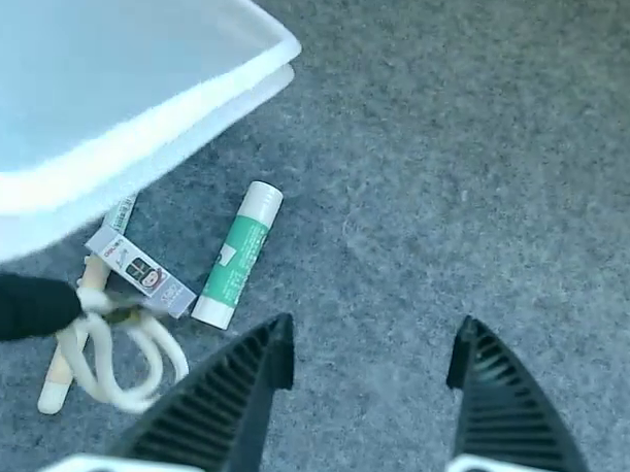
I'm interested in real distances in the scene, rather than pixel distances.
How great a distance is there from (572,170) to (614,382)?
126mm

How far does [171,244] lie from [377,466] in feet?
0.527

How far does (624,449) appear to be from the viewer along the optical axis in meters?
0.240

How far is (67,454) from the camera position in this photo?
23.4 centimetres

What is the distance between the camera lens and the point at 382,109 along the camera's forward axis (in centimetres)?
29.3

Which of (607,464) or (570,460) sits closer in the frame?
(570,460)

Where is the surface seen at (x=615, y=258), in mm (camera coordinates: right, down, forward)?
(177, 13, 269)

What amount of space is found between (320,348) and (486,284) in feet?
0.332

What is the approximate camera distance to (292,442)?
237 millimetres

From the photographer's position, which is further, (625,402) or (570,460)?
(625,402)

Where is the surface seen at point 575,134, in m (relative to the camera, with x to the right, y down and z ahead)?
(0.165, -0.064, 0.291)

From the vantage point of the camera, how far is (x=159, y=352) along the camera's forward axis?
0.240m

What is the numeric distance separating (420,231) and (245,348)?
0.178 meters

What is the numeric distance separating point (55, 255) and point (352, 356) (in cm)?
17.2

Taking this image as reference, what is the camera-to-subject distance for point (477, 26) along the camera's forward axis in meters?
0.312

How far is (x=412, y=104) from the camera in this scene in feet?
0.965

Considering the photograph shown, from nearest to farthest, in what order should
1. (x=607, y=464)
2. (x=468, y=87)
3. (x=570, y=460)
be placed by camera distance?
(x=570, y=460), (x=607, y=464), (x=468, y=87)

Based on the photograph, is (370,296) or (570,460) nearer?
(570,460)

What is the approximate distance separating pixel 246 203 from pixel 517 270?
15.9cm

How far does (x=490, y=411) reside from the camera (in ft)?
0.289

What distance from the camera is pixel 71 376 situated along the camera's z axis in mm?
241

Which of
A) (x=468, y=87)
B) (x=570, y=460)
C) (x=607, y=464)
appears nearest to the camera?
(x=570, y=460)

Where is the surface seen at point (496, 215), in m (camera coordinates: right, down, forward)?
(0.108, -0.012, 0.274)
